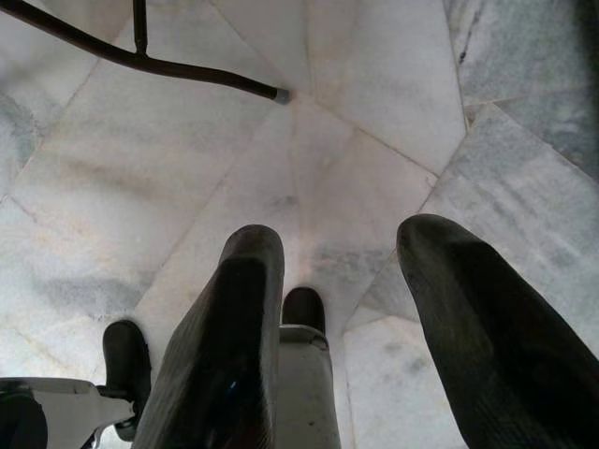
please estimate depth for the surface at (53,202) 0.687 metres
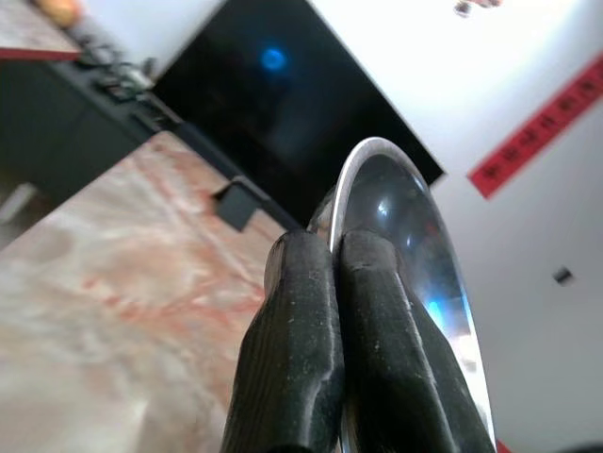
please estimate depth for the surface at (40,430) 0.209 metres
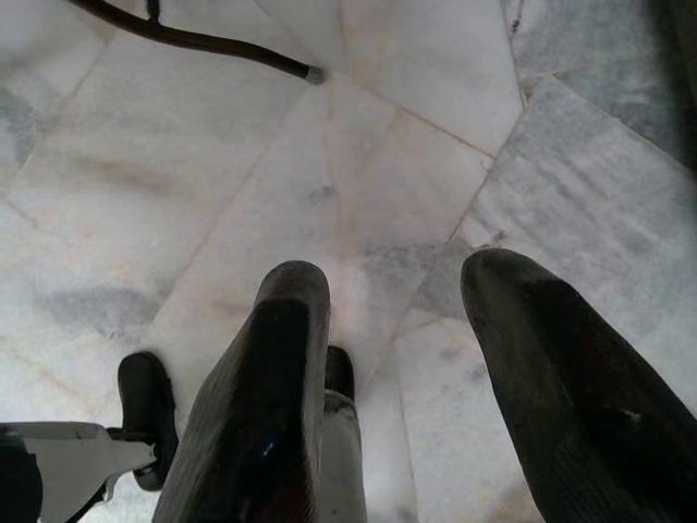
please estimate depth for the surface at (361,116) 0.687 metres
